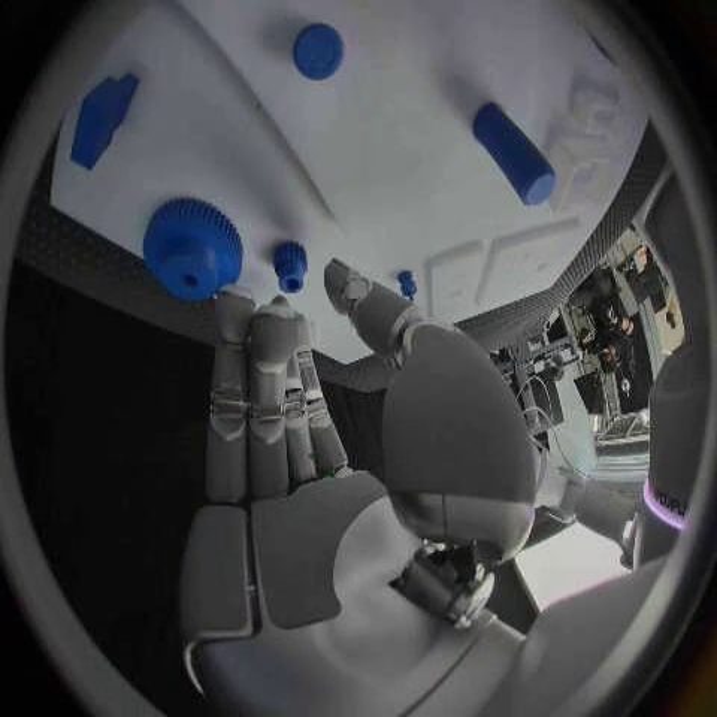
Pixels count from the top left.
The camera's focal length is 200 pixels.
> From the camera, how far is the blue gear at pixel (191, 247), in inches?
3.1
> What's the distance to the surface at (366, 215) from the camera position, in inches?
4.0
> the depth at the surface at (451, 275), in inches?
6.6
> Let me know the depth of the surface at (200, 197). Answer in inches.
2.9
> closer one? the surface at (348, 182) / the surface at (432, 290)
surface at (348, 182)
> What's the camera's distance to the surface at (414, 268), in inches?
6.4
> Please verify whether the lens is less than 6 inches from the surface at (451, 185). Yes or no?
yes
